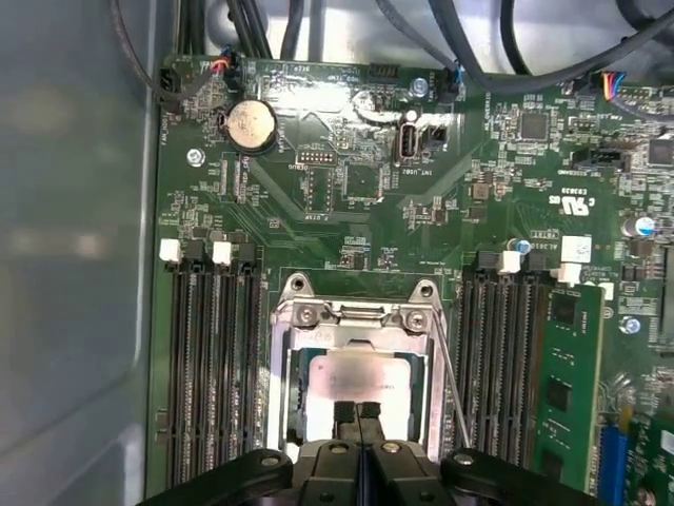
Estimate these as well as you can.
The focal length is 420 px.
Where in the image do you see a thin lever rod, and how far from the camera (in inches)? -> column 455, row 395, 7.2 in
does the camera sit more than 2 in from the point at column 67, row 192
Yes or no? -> yes
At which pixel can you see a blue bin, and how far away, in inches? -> no blue bin visible
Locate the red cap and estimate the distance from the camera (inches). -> no red cap in view
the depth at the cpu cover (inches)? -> 7.1
